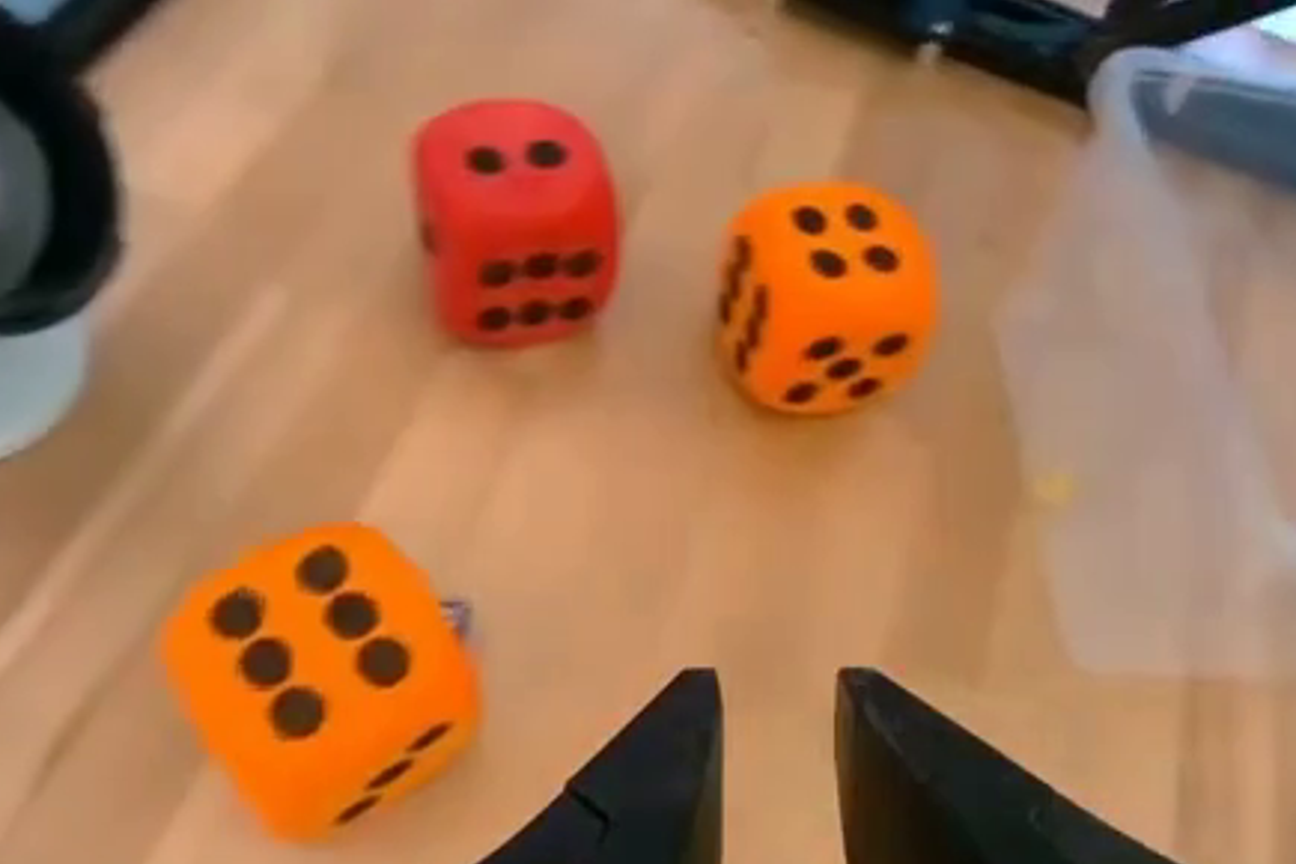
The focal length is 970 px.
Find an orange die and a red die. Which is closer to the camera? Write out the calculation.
Orange die: pixel (320, 668), depth ~ 31.6 cm
Red die: pixel (519, 216), depth ~ 43.2 cm
Depths: 31.6 < 43.2
Answer: orange die
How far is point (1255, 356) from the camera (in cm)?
57.0
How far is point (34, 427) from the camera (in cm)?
42.6
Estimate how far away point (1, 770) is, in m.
0.348
